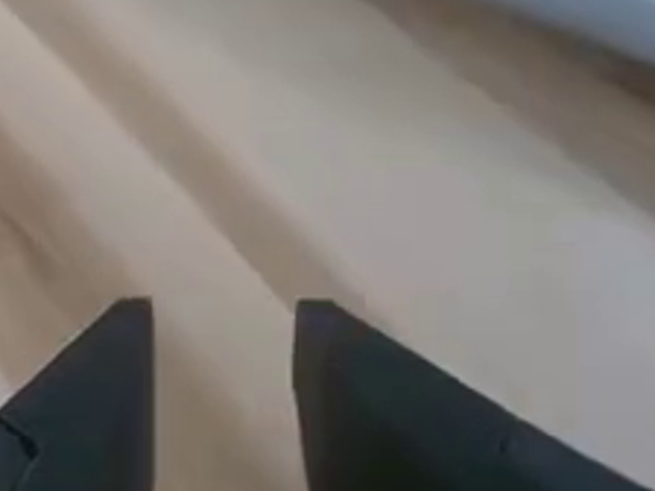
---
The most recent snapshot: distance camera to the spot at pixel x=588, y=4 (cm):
14.5
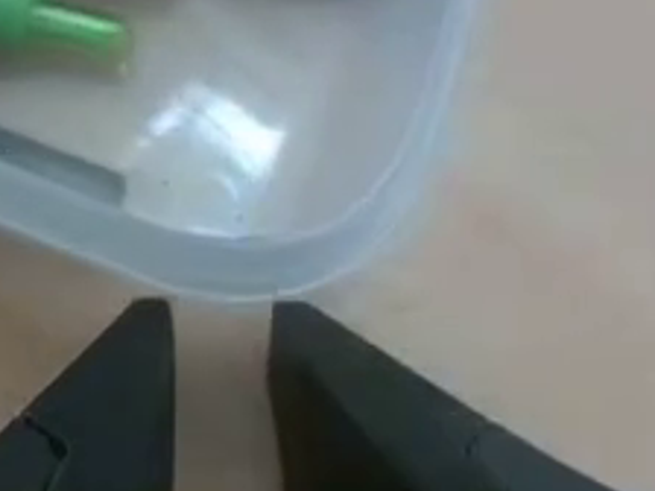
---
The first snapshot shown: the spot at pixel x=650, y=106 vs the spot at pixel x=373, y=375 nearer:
spot at pixel x=373, y=375
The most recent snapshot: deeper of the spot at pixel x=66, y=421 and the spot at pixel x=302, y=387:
spot at pixel x=302, y=387
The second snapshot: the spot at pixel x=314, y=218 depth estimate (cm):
12.1
